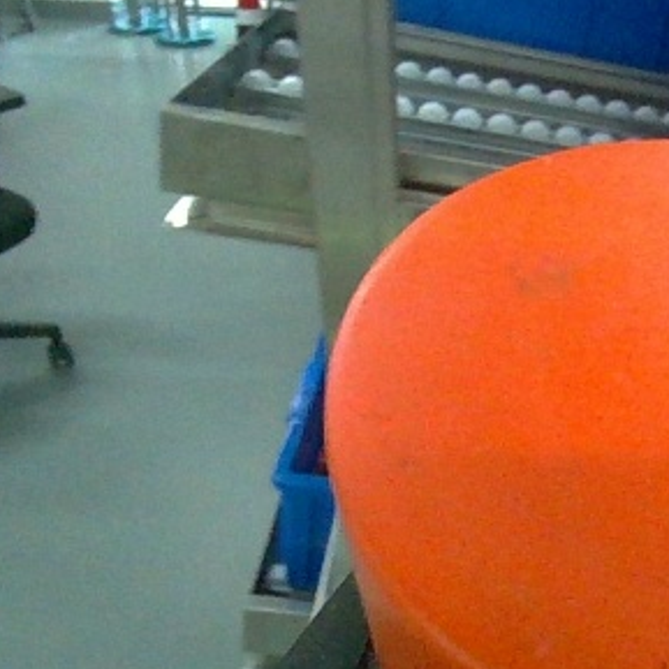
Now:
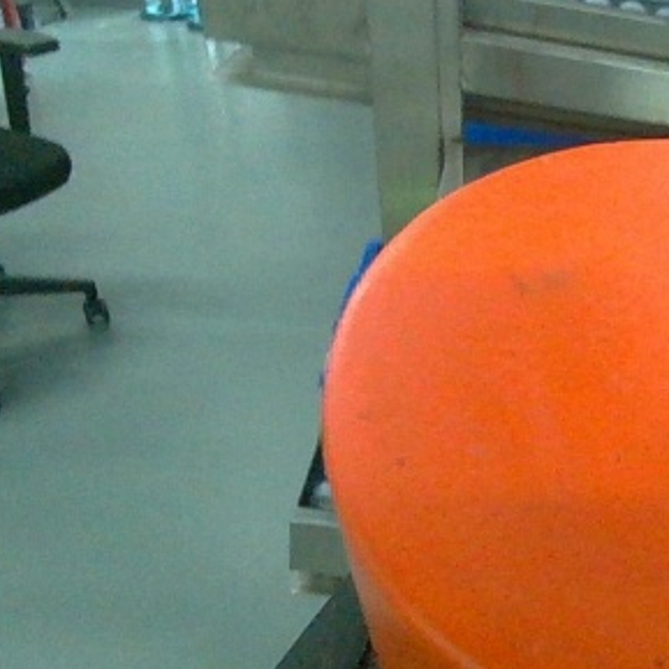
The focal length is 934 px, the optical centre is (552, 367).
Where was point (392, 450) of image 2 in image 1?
moved
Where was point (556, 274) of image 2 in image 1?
moved
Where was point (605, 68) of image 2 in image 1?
hidden
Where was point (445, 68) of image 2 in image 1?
[384, 229]
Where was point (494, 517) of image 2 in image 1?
moved
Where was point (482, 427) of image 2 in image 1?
moved
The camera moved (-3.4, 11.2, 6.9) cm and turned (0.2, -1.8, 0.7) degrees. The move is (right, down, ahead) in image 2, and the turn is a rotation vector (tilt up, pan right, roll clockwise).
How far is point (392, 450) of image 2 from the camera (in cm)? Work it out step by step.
Same point in image 1: it moved, so can't triangulate
Depth by eye ≈ 6.3 cm
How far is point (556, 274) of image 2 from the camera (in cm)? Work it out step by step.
Same point in image 1: it moved, so can't triangulate
Depth by eye ≈ 6.9 cm
